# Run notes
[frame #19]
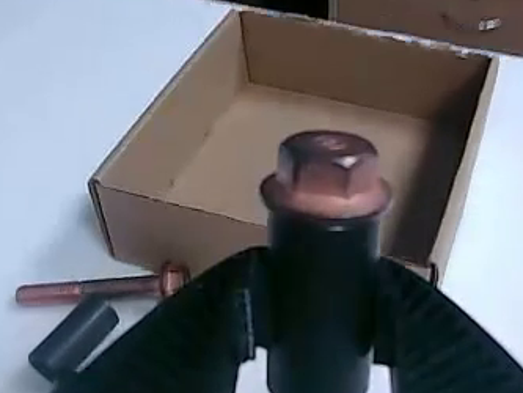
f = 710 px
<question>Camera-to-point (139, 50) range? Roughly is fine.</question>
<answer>roughly 0.47 metres</answer>
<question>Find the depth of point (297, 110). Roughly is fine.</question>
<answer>roughly 0.41 metres</answer>
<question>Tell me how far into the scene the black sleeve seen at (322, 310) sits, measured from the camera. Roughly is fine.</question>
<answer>roughly 0.12 metres</answer>
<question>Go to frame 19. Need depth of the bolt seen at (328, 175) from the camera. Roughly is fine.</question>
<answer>roughly 0.11 metres</answer>
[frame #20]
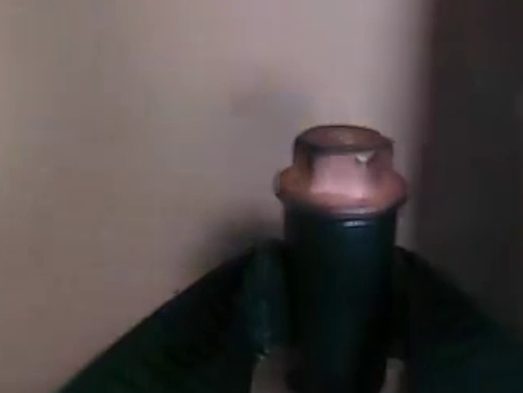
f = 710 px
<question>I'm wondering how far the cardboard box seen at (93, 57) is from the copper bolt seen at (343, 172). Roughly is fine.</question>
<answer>roughly 0.08 metres</answer>
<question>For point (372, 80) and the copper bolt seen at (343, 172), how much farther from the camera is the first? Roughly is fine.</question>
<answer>roughly 0.04 metres</answer>
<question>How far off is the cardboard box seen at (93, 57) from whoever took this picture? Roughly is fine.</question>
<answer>roughly 0.17 metres</answer>
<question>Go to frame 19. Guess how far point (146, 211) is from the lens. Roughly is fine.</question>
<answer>roughly 0.31 metres</answer>
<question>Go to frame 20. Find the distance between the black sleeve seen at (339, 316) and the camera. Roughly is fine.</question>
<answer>roughly 0.12 metres</answer>
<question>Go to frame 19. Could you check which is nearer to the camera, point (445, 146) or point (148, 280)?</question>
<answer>point (148, 280)</answer>
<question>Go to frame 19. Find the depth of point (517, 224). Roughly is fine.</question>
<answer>roughly 0.34 metres</answer>
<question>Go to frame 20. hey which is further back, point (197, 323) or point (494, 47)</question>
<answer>point (494, 47)</answer>
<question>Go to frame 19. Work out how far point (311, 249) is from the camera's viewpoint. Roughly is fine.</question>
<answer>roughly 0.12 metres</answer>
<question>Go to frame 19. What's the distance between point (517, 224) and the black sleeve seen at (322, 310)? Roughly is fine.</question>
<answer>roughly 0.25 metres</answer>
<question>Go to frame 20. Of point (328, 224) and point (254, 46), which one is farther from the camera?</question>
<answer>point (254, 46)</answer>
